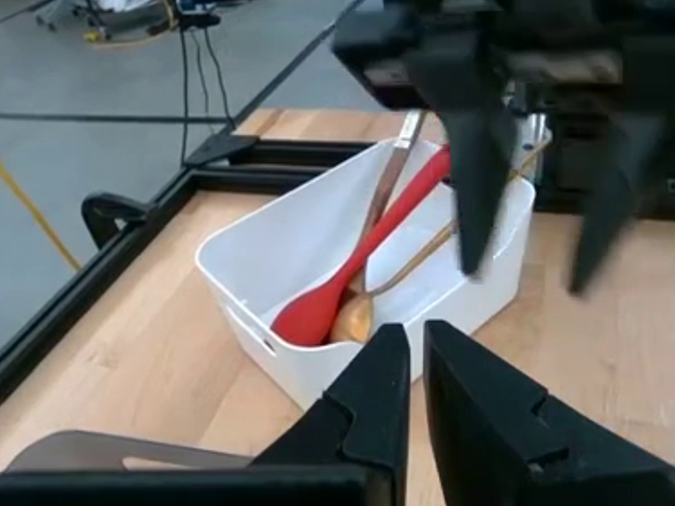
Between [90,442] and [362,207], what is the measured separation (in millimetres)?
248

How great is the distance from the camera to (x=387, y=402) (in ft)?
0.241

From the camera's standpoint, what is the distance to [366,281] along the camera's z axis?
395mm

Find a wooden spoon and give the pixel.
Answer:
(393, 278)

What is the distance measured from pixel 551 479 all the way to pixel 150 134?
2.994 m

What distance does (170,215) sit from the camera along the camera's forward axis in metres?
0.560

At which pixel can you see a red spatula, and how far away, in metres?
(310, 314), 0.382 metres

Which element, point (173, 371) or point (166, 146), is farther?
point (166, 146)

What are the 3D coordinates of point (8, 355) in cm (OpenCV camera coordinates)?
(-23.9, 7.4, 42.9)

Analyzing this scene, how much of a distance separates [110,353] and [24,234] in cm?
214.2

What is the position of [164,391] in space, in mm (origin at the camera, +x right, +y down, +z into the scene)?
(-116, 93, 396)

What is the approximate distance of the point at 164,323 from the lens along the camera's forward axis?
450 millimetres

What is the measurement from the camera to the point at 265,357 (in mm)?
361

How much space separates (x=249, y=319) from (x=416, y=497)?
0.429 feet

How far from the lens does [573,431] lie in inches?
2.55

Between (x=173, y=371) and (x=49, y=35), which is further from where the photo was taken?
(x=49, y=35)

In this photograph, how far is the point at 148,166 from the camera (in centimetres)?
258.1

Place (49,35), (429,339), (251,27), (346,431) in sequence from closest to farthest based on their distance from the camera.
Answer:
(346,431) → (429,339) → (251,27) → (49,35)

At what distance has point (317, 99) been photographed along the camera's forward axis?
2.783 metres
